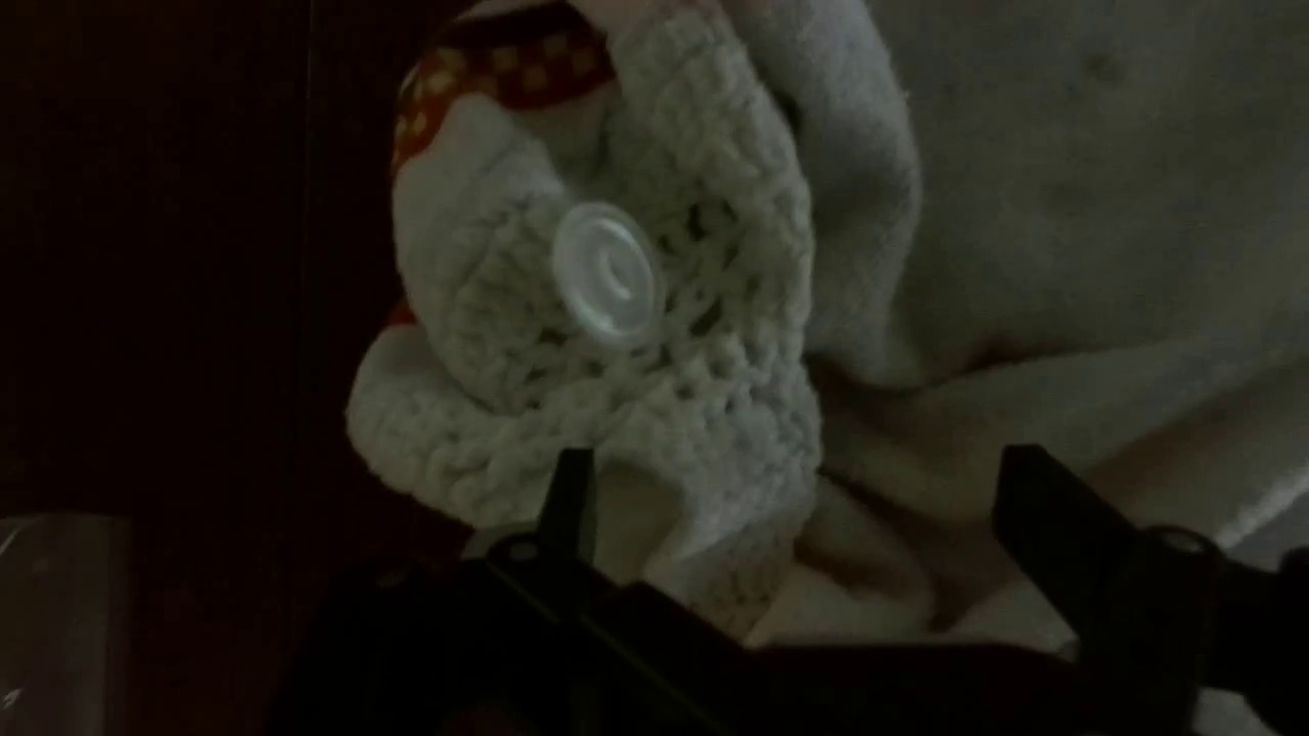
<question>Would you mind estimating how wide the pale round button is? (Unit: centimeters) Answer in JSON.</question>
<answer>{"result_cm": 2.3}</answer>
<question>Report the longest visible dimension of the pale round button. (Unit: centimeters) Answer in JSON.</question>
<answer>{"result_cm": 3.3}</answer>
